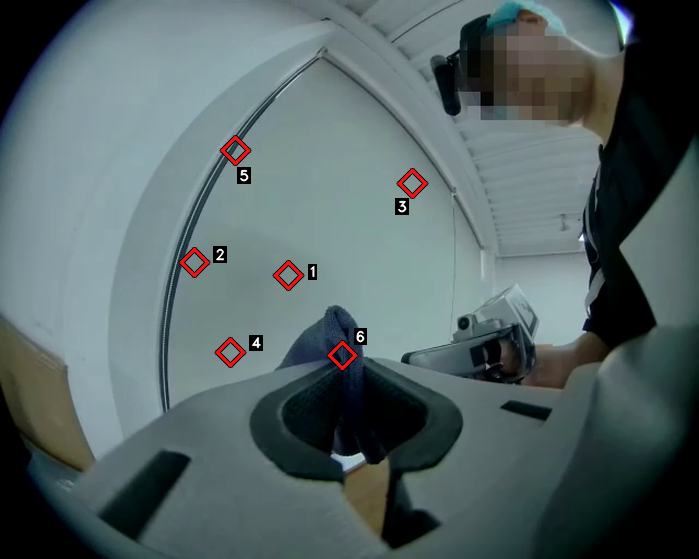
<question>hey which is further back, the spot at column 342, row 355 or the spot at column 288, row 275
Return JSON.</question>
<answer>{"answer": "spot at column 288, row 275"}</answer>
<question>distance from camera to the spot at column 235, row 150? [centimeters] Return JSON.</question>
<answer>{"answer_cm": 37.4}</answer>
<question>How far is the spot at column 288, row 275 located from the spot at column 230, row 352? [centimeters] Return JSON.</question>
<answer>{"answer_cm": 27.0}</answer>
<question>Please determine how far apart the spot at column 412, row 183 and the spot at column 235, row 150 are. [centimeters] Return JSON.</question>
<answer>{"answer_cm": 103.6}</answer>
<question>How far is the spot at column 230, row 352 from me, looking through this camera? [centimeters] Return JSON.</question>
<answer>{"answer_cm": 36.2}</answer>
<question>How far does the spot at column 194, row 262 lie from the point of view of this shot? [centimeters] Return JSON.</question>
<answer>{"answer_cm": 32.4}</answer>
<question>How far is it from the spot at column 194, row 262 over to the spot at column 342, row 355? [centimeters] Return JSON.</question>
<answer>{"answer_cm": 45.0}</answer>
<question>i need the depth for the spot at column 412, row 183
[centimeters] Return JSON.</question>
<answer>{"answer_cm": 100.0}</answer>
